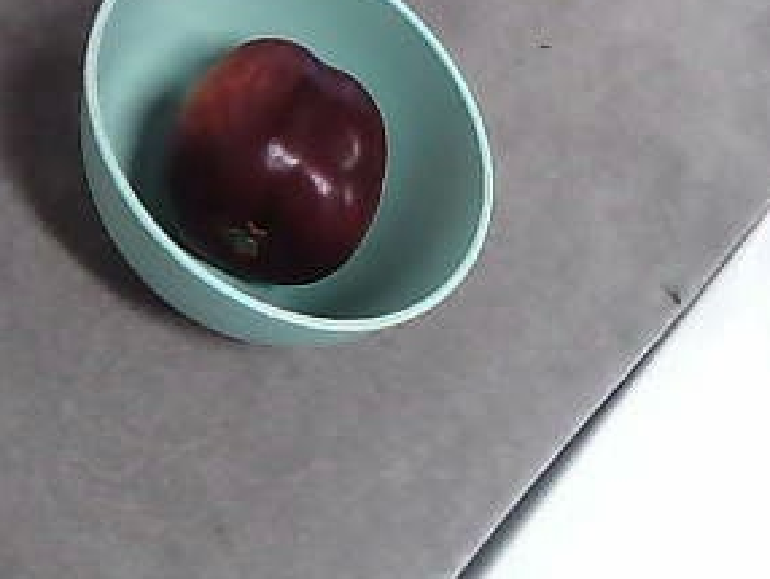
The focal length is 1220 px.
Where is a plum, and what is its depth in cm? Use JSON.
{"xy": [275, 162], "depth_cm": 33.4}
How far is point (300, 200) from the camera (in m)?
0.34
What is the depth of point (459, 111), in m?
0.37
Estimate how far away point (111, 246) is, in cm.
35.9
